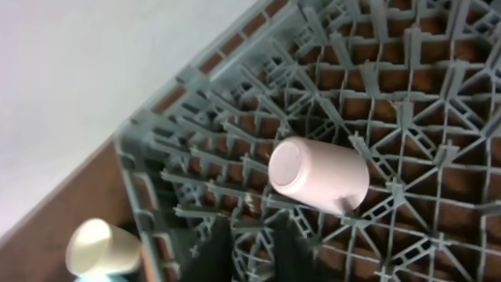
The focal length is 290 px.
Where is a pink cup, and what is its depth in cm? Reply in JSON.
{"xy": [319, 175], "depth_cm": 26.9}
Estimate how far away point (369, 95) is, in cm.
34.9
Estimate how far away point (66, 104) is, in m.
0.49
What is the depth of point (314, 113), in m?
0.39
